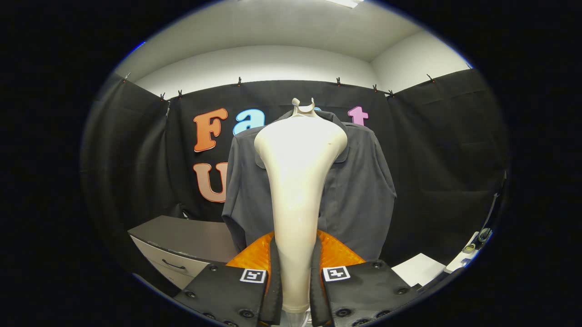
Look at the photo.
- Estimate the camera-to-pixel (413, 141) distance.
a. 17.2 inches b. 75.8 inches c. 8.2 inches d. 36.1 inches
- d
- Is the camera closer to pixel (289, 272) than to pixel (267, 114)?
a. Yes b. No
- a
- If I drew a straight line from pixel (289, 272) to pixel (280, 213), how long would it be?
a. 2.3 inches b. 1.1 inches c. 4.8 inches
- a
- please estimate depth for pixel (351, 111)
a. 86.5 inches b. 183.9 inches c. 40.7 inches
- c
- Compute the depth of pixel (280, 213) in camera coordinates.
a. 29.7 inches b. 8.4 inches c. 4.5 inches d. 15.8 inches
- c
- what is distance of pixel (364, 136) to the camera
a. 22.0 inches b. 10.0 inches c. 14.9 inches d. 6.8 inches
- c
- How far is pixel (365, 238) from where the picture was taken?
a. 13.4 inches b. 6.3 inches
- a
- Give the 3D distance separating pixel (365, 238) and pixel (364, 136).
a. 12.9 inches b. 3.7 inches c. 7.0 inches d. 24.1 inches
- a
